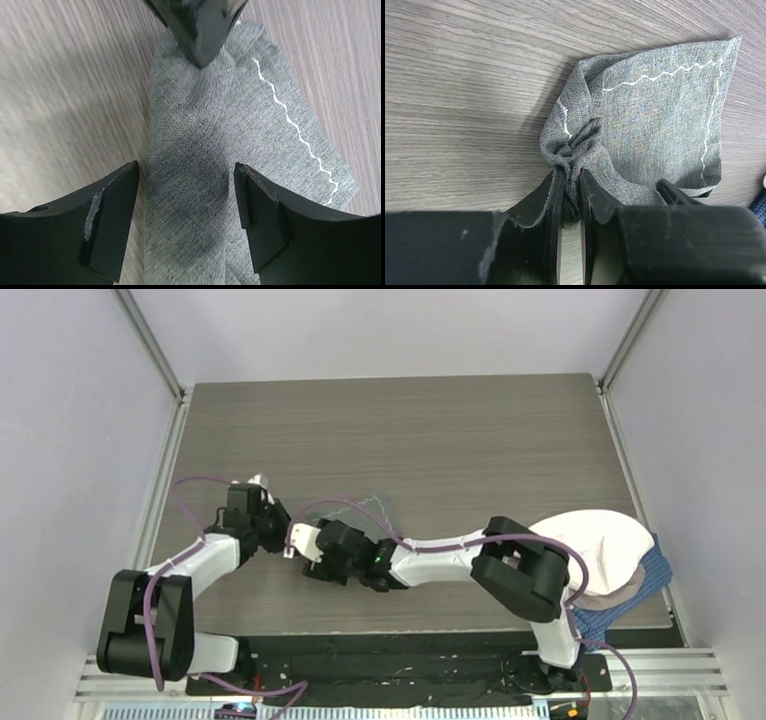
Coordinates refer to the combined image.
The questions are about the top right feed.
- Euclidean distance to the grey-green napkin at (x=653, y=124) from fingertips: 101 mm
